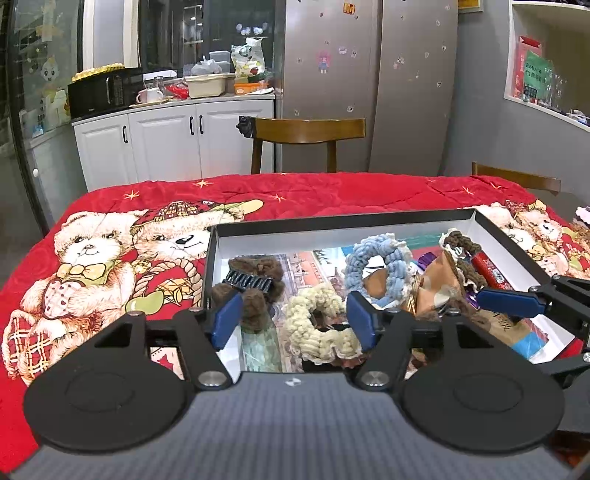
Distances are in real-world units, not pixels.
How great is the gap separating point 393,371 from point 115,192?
0.480m

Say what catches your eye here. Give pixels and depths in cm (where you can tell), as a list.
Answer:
- cream scrunchie [317, 329]: 16.0 cm
- blue scrunchie [376, 266]

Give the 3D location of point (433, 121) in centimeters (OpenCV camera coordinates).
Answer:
(73.7, -59.1, 126.0)

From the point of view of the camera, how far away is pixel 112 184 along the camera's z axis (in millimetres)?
1543

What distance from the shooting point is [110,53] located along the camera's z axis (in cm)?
136.5

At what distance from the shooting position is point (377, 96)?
1169 mm

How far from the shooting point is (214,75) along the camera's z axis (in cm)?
137.0

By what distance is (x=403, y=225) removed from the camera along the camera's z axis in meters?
0.289

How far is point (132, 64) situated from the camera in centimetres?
147.6

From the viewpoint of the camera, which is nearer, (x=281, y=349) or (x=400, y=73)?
(x=281, y=349)

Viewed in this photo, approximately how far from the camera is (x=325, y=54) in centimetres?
103.7

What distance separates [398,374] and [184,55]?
221.4 centimetres

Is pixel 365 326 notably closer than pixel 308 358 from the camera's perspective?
Yes

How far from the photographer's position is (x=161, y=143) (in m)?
1.466

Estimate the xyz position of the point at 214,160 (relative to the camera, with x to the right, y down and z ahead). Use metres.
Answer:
(-0.486, -0.434, 1.583)

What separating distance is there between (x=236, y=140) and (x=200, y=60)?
779 mm

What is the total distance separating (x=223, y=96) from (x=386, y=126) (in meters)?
0.949

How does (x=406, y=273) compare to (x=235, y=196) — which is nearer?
(x=406, y=273)
